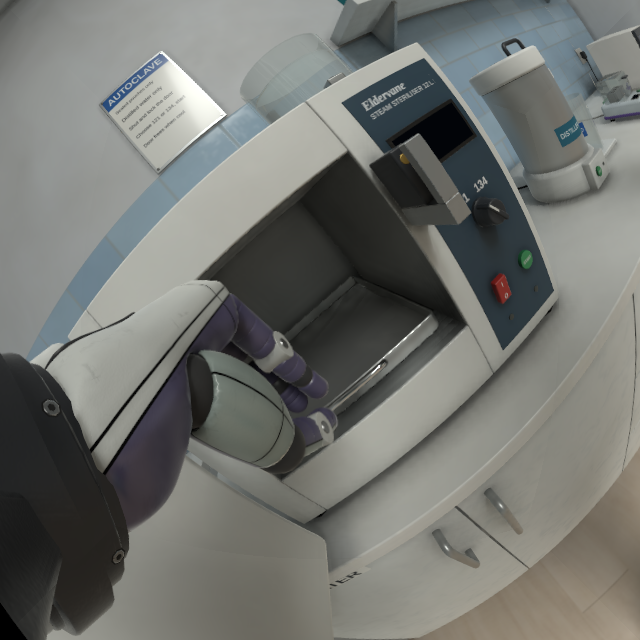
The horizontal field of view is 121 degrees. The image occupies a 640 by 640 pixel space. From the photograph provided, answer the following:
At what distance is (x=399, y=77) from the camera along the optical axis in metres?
0.217

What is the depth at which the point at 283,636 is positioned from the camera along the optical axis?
0.453 ft

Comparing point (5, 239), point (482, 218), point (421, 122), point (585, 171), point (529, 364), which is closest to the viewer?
point (421, 122)

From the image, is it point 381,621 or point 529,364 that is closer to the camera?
point 529,364

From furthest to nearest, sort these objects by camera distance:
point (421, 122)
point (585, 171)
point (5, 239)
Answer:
point (5, 239)
point (585, 171)
point (421, 122)

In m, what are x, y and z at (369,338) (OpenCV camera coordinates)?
(0.069, 0.026, 0.417)

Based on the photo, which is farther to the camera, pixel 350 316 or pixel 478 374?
pixel 350 316

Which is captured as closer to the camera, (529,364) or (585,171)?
(529,364)

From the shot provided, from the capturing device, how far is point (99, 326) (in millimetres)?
230

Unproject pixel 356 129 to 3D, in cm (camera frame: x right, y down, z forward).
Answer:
(3.2, -16.5, 22.7)

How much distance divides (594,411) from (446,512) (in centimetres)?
30.0

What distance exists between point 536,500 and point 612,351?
269 millimetres

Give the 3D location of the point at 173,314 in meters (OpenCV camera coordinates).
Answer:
(-0.044, -0.002, 0.084)

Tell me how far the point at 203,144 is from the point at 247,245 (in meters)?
0.317

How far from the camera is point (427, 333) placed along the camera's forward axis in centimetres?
32.6

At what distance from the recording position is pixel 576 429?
1.043ft

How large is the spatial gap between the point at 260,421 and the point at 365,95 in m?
0.272

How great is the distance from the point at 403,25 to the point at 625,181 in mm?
763

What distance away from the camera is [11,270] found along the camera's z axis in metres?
0.572

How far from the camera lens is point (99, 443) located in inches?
1.68

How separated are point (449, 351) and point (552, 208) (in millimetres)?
479

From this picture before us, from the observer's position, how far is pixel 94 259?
25.01 inches

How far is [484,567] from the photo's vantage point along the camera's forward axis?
39.9 cm
